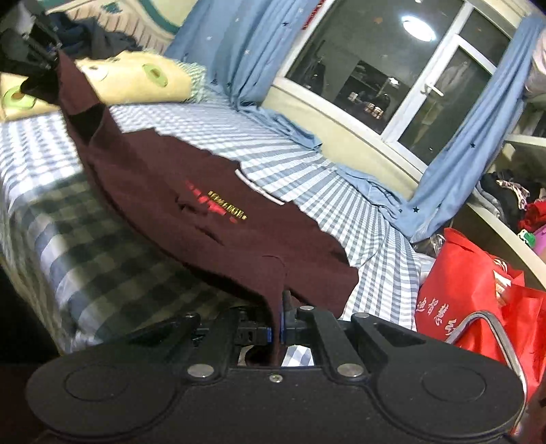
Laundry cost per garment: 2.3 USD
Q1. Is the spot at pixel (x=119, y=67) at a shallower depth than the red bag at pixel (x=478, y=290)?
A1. no

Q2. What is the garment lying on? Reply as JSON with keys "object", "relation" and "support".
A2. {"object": "garment", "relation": "on", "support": "bed"}

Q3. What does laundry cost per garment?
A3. Laundry costs 2.3 USD per garment.

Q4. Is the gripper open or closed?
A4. Closed, on the fabric

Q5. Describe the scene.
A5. A dark brown garment is spread over a bed with checked bedding, with part of it lifted up towards the left. Behind the bed is a window with blue curtains, and there are red bag-like items and a shelf of clothes on the right.

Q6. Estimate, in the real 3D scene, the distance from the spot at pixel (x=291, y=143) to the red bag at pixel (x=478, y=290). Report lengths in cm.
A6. 122.2 cm

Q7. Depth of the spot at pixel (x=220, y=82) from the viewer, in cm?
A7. 152.7 cm

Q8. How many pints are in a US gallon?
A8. 8 pints

